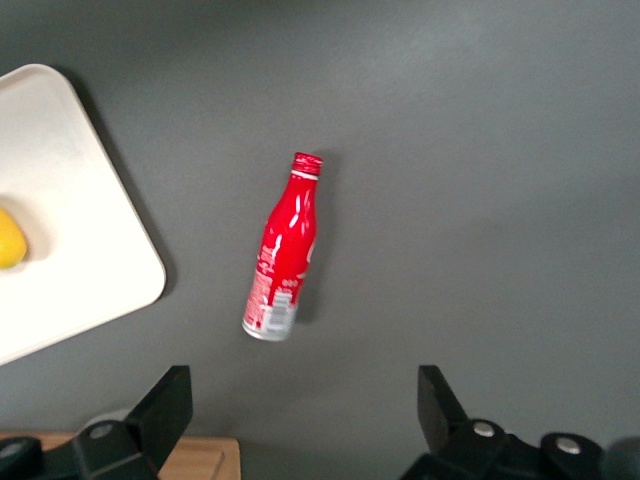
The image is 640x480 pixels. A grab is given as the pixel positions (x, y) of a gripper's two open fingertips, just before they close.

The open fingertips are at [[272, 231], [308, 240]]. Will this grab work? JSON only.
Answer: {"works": false, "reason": "too_narrow"}

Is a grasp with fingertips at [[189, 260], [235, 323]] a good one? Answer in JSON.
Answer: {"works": false, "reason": "misses"}

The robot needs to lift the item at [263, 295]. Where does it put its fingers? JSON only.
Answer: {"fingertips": [[254, 236], [322, 254]]}

